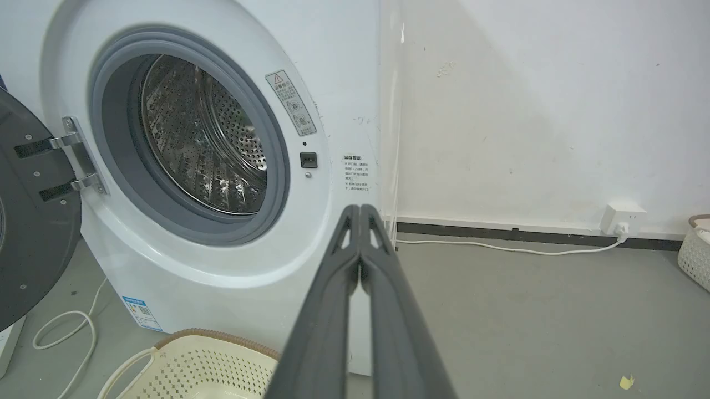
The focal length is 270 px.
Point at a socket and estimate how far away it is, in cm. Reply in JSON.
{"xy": [624, 212], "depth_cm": 77.9}
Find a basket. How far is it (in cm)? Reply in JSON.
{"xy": [208, 363], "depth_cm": 53.9}
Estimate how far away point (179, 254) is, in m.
0.52
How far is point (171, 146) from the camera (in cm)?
55.7
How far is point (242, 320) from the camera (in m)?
0.54
